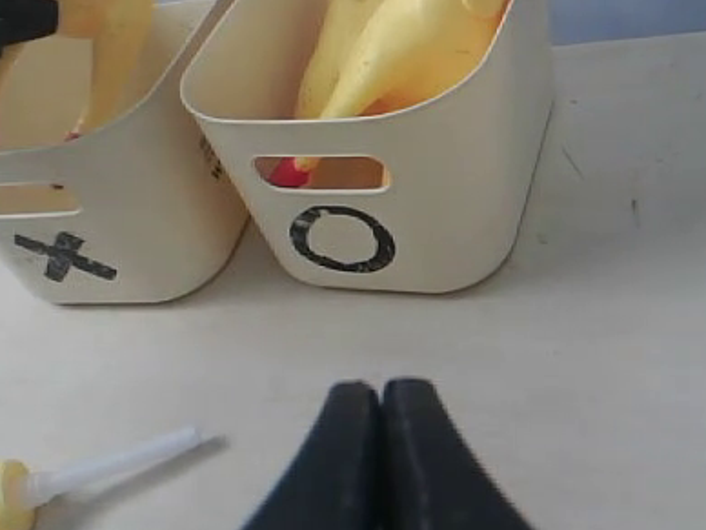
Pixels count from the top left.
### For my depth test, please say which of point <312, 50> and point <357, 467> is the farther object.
Point <312, 50>.

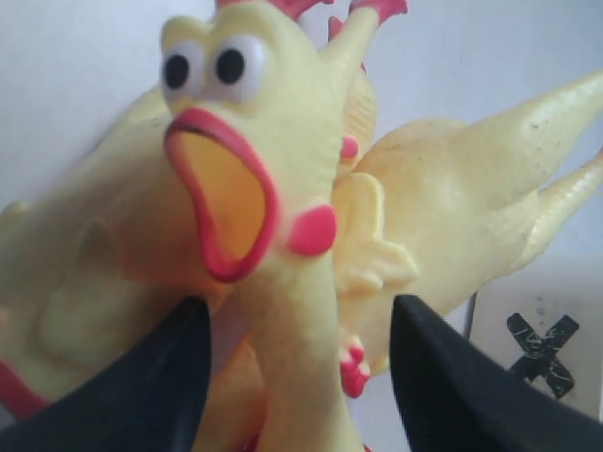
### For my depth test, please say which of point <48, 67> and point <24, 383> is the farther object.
Point <48, 67>.

